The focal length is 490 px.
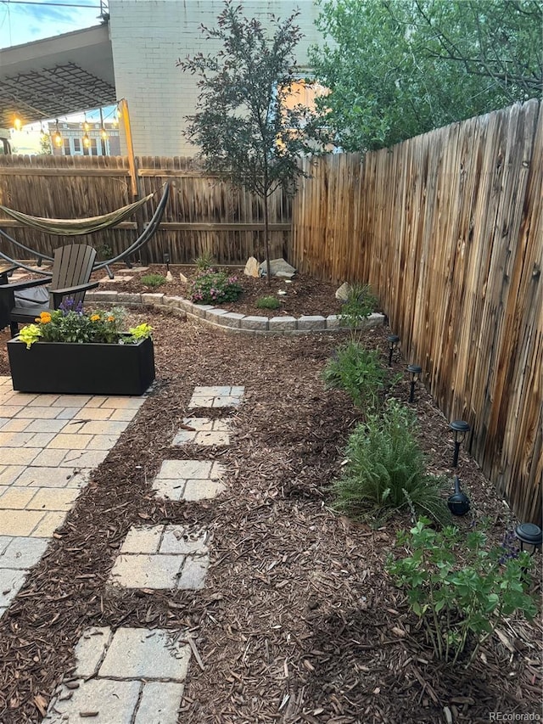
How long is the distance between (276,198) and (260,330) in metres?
2.96

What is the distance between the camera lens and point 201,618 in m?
1.68

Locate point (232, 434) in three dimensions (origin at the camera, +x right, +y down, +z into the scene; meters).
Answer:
(-0.24, 0.45, 2.98)

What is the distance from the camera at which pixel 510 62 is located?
305 cm

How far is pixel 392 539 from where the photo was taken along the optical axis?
1963 mm

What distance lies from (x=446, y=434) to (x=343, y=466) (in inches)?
27.3

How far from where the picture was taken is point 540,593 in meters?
1.66

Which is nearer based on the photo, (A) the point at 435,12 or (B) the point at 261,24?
(A) the point at 435,12

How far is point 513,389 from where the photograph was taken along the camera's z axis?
80.0 inches

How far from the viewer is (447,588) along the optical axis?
1.36 m

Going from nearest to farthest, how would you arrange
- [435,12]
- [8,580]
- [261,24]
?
1. [8,580]
2. [435,12]
3. [261,24]

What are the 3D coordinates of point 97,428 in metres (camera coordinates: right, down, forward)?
(-1.11, 0.42, 3.10)

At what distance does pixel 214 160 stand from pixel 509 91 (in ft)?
11.0

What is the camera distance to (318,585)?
1.76 meters

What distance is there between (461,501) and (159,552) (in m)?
1.29

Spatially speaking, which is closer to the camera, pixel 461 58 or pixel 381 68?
pixel 461 58

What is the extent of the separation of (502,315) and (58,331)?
115 inches

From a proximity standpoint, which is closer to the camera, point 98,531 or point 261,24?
point 98,531

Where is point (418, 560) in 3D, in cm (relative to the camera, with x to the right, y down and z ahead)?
(41, 55, 136)

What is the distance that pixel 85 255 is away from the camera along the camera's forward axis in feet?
15.2

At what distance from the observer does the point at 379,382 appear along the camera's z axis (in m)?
3.13

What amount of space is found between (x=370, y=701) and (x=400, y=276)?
3167 mm

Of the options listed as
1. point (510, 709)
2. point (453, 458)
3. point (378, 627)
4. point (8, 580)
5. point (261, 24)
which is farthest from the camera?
point (261, 24)
